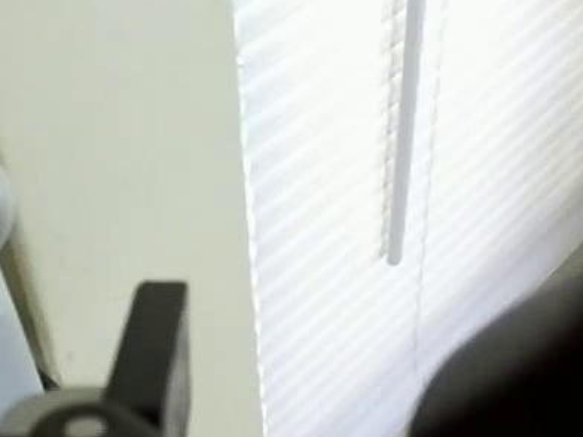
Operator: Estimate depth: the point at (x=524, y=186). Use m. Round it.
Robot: Roughly 0.86 m.
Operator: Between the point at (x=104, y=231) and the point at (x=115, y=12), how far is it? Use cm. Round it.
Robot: Roughly 7 cm.
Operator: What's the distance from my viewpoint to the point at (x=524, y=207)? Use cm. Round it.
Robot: Roughly 88 cm.
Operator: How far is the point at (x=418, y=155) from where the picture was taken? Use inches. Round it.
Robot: Roughly 27 in.
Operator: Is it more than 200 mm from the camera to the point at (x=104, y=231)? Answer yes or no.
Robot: Yes.
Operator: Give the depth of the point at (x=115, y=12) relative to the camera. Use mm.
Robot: Roughly 280 mm.
